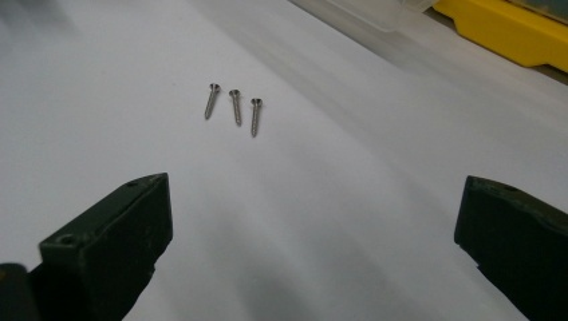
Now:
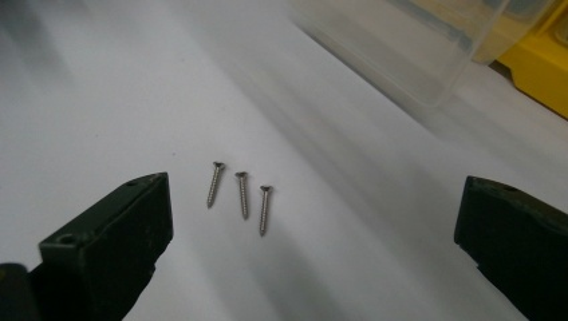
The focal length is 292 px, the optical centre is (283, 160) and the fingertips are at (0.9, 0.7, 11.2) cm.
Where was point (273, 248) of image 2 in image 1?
[264, 146]
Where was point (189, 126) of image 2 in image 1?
[187, 62]
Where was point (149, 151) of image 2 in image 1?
[151, 83]
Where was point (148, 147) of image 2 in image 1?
[150, 80]
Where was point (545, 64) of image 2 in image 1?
[477, 8]
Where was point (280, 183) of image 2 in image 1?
[268, 100]
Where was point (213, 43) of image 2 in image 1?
[208, 6]
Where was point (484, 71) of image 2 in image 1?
[429, 21]
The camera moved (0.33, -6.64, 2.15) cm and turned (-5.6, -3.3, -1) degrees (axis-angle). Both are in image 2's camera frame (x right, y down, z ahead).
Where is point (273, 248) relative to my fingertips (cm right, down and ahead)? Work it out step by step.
In image 1: (264, 146)
Lens distortion: small
With the camera's turn undone = (264, 146) rotated by (5.6, 3.3, 1) degrees = (281, 117)
Disparity in y = 117 - 248 = -131 px
Pixels from centre = 117 - 160 = -43 px
Depth = (focal length * move down - pixels from centre * move ahead) / disparity = (292 * (-6.64) - (-43) * 2.15) / (-131) = (-1938.88 - (-92.45)) / (-131) = -1846.43 / (-131) = 14.1 cm
Right of the camera = (x - centre x) * depth / focal length = (273 - 283) * 14.1 / 292 = -0.5 cm
Down from the camera = (y - centre y) * depth / focal length = (248 - 160) * 14.1 / 292 = 4.2 cm
Offset = (right, down, depth) - fingertips = (-0.5, 4.2, 14.1) - (0.9, 0.7, 11.2) = (-1.4, 3.5, 2.9) cm
Is that point where the fingertips would close? no
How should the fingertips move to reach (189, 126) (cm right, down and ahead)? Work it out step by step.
In image 1: (187, 62)
Lens distortion: small
With the camera's turn undone = (187, 62) rotated by (5.6, 3.3, 1) degrees = (204, 30)
Disparity in y = 30 - 126 = -96 px
Pixels from centre = 30 - 160 = -130 px
Depth = (focal length * move down - pixels from centre * move ahead) / disparity = (292 * (-6.64) - (-130) * 2.15) / (-96) = (-1938.88 - (-279.5)) / (-96) = -1659.38 / (-96) = 17.3 cm
Right of the camera = (x - centre x) * depth / focal length = (189 - 283) * 17.3 / 292 = -5.6 cm
Down from the camera = (y - centre y) * depth / focal length = (126 - 160) * 17.3 / 292 = -2.0 cm
Offset = (right, down, depth) - fingertips = (-5.6, -2.0, 17.3) - (0.9, 0.7, 11.2) = (-6.5, -2.7, 6.1) cm
Is that point where the fingertips would close? no
